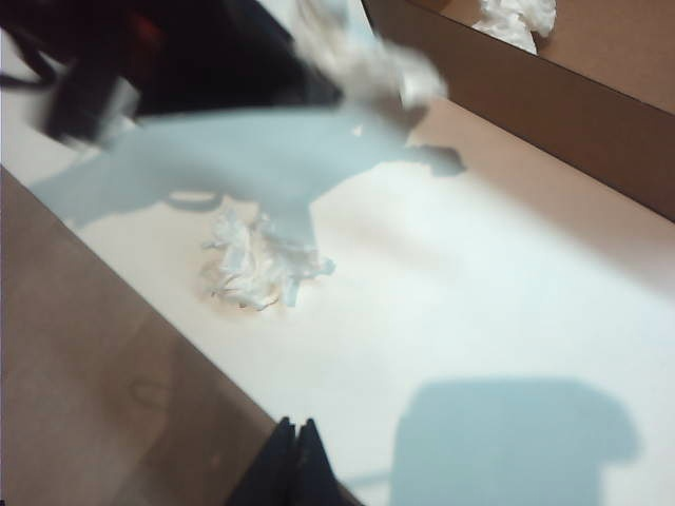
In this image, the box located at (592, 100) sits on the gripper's right.
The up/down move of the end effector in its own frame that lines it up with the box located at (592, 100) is 35 mm up.
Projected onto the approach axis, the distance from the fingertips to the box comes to 126 mm.
